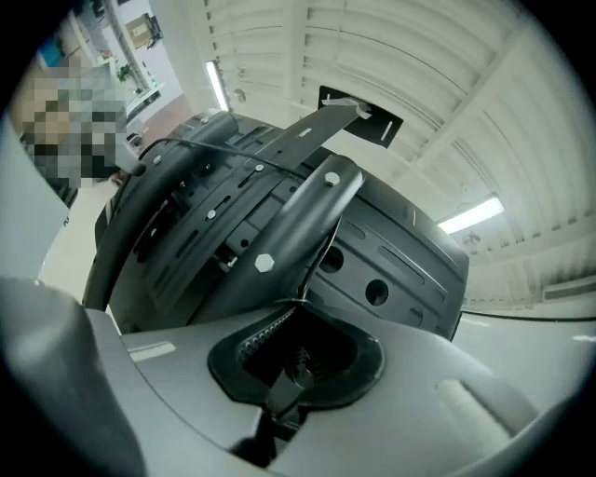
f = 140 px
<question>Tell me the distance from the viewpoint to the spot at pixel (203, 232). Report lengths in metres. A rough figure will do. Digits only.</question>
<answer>0.15</answer>
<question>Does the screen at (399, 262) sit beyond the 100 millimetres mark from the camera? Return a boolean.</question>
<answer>True</answer>
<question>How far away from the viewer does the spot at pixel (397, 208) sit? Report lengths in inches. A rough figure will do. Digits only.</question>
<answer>11</answer>
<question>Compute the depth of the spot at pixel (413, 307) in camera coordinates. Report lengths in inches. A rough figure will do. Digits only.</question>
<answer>5</answer>
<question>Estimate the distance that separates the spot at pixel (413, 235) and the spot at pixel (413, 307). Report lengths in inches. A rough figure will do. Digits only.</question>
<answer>8</answer>
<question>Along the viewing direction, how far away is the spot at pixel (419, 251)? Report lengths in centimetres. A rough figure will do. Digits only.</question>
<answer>25</answer>
